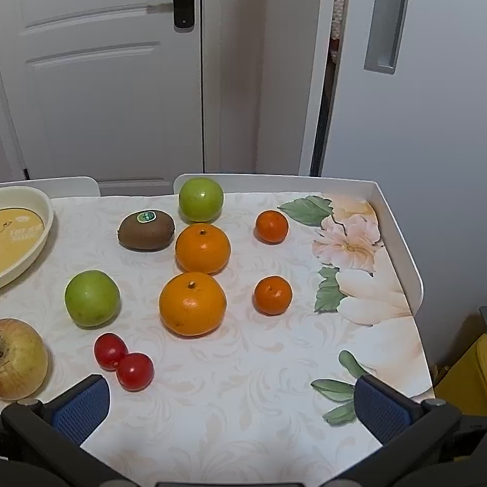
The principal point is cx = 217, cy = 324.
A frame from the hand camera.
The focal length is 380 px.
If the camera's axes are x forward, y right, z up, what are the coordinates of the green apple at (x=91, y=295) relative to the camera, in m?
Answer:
0.338, -0.126, -0.007
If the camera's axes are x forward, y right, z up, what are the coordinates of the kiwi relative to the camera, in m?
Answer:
0.418, -0.086, 0.066
